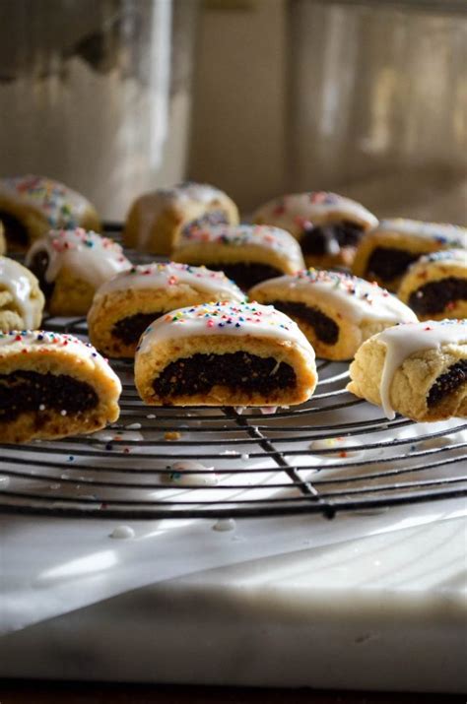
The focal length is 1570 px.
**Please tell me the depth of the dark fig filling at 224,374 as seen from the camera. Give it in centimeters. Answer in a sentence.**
The depth of the dark fig filling at 224,374 is 44.3 cm.

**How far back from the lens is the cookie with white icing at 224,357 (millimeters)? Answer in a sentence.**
The camera is separated from the cookie with white icing at 224,357 by 441 mm.

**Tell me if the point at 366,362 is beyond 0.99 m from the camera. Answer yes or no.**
No

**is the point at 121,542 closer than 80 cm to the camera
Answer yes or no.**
Yes

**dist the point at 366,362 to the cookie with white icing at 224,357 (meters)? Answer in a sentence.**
The distance separating the point at 366,362 and the cookie with white icing at 224,357 is roughly 0.040 m.

